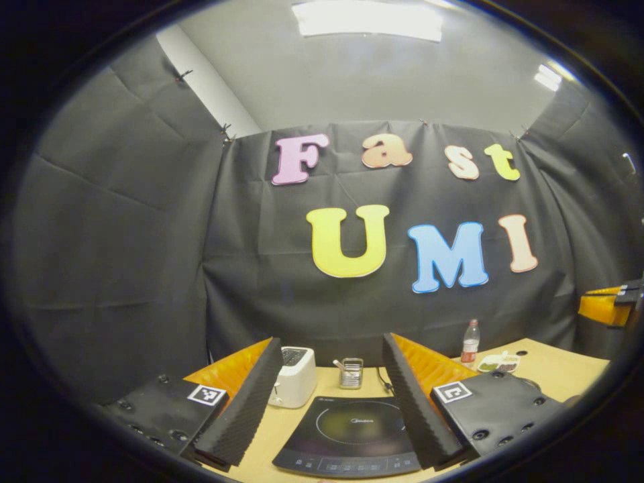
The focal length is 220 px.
Could you work out the distance between pixel [217, 294] and pixel [294, 118]? Answer in cm. No need to be exact. Leave out the unit. 252
Give me the depth of pixel [284, 228]. Answer in cm. No need to be exact. Leave out the unit. 96
What's the z-distance of pixel [391, 296] from the camera? Answer in cm. No need to be exact. Leave out the unit. 81
I want the one farther from the camera, pixel [365, 113] or pixel [343, 243]. pixel [365, 113]
How far is pixel [357, 196] from me, looking through this camera? Answer in cm. No need to be exact. Leave out the unit. 95
